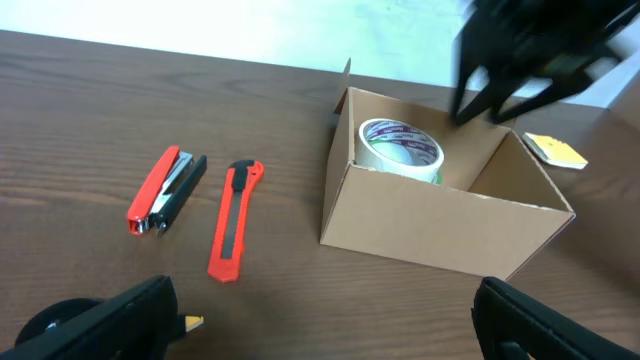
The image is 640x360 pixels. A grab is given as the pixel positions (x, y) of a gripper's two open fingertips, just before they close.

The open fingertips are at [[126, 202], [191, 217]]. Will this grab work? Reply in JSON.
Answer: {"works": true}

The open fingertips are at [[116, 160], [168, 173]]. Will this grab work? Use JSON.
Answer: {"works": false, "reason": "finger_hits_object"}

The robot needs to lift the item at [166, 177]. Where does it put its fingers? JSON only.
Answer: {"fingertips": [[141, 185], [199, 198]]}

